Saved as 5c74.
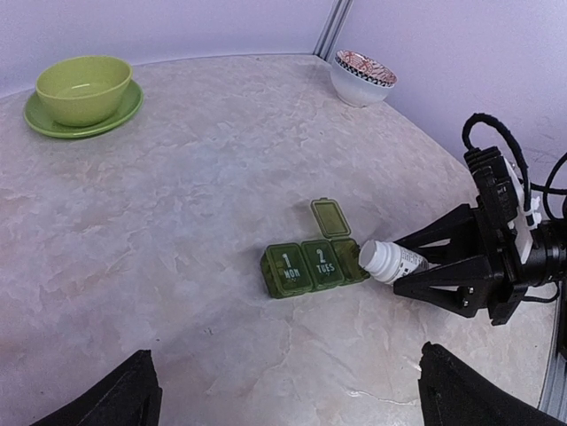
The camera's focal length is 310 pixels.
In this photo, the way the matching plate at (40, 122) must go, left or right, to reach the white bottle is right.
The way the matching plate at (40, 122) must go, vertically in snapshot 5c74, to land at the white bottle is down.
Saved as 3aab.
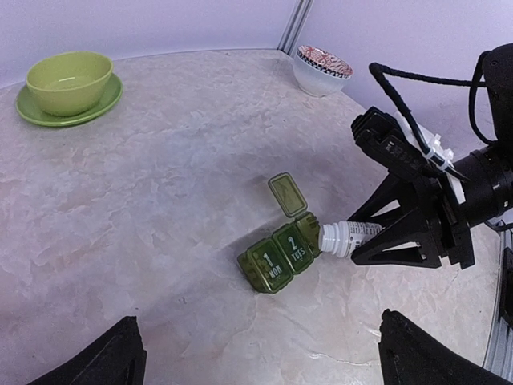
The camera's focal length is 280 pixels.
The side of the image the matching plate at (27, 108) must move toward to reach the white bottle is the right.
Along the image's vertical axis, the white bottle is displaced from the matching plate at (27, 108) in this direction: down.
